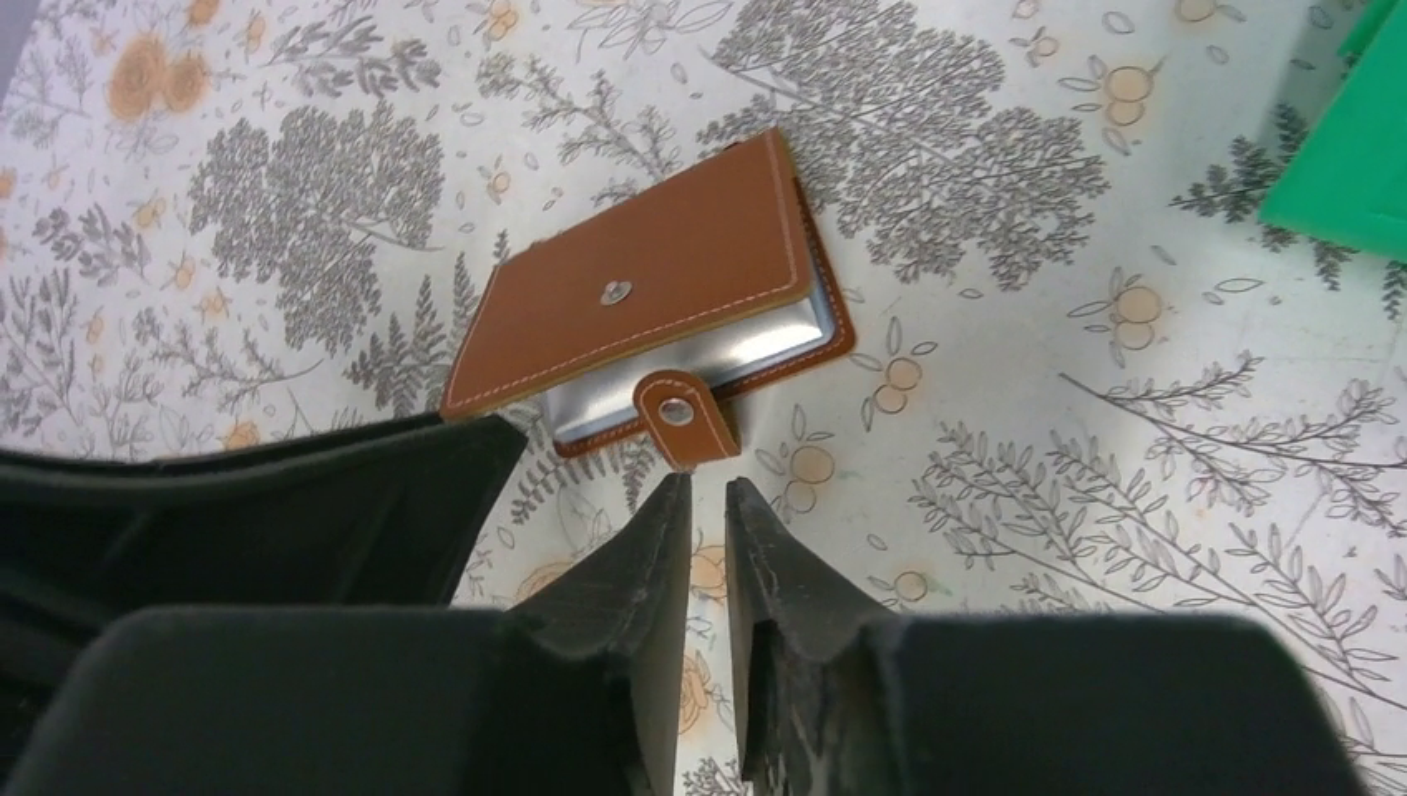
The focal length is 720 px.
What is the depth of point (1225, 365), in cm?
17.4
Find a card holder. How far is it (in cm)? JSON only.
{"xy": [652, 314], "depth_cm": 17.1}
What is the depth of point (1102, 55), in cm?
19.2
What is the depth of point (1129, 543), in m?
0.177
